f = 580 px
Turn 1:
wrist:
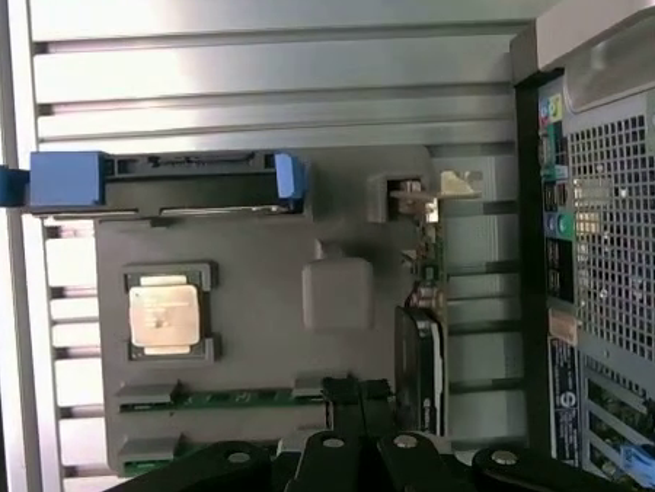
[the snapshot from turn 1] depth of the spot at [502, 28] Depth: 37 cm.
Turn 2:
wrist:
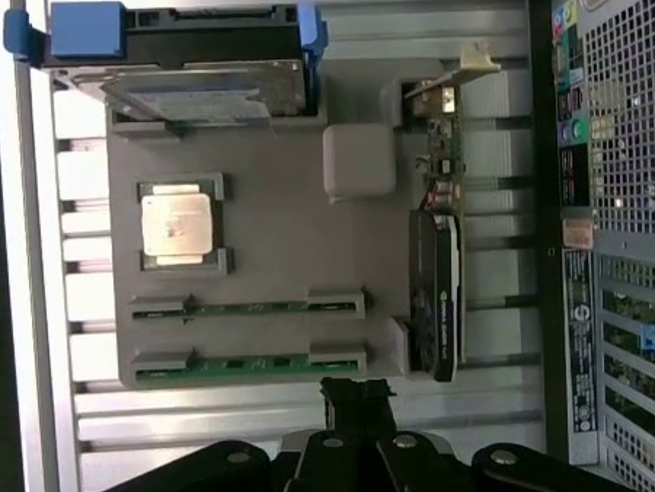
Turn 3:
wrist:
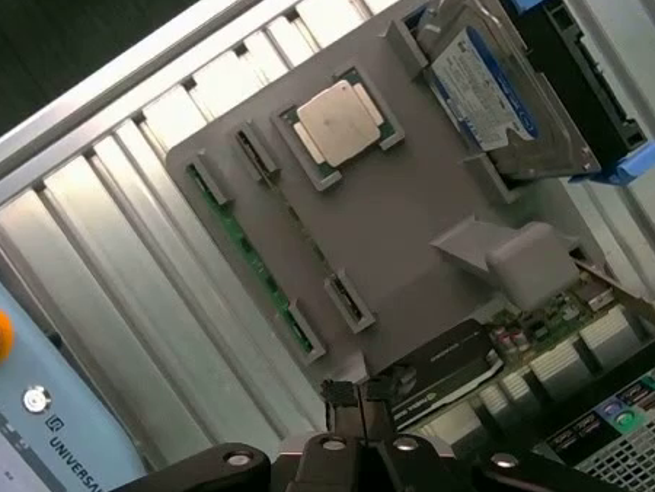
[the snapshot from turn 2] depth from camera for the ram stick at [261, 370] About 36 cm from the camera.
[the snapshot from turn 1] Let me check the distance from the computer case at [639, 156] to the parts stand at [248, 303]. I'd say 24 cm.
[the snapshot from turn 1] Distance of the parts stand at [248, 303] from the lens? Roughly 37 cm from the viewpoint.
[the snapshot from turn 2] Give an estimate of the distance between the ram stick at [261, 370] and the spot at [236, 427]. Close to 6 cm.
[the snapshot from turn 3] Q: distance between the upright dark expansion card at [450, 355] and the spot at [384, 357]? Estimated: 6 cm.
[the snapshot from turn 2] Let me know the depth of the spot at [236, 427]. Maybe 39 cm.
